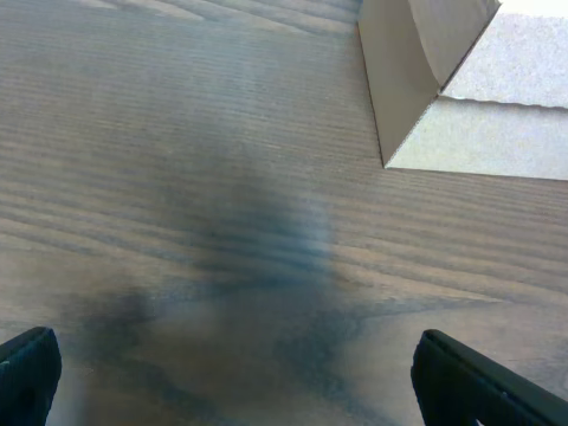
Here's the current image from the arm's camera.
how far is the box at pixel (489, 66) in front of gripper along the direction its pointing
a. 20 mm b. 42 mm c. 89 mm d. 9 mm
c. 89 mm
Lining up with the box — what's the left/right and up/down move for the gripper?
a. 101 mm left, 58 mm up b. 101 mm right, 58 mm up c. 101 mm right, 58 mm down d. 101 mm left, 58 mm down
b. 101 mm right, 58 mm up
